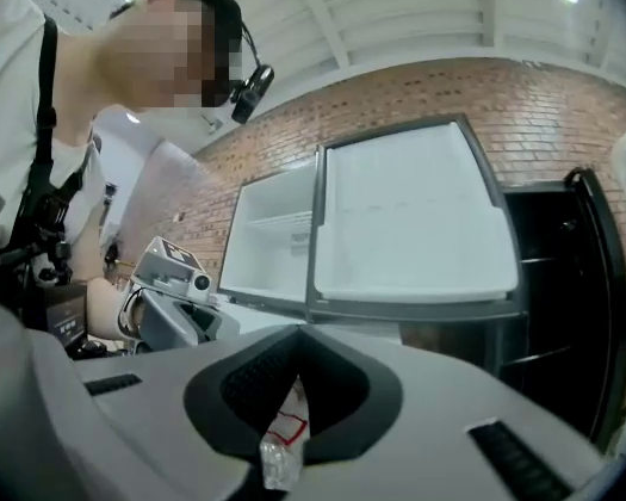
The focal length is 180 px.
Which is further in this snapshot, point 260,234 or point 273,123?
point 273,123

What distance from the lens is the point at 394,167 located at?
29.3cm

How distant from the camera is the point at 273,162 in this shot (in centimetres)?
106.7

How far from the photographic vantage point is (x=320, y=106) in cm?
95.4

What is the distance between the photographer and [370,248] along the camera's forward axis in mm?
298

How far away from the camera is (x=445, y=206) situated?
246mm

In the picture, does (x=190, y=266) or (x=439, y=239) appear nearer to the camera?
(x=190, y=266)

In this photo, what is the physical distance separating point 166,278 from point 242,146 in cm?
149.1

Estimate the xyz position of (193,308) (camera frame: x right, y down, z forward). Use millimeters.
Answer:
(-120, 61, 160)

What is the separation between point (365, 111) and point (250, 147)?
883mm

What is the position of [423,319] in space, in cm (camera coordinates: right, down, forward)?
(16.5, 10.4, 24.3)

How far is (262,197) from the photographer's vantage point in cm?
62.7

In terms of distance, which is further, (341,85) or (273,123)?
(273,123)

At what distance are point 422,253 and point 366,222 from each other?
10.5 cm

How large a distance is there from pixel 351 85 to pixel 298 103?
1.315 feet

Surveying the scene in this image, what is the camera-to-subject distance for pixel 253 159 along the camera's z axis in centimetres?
117.5

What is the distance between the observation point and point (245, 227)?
2.011ft

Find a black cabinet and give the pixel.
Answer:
(553,288)
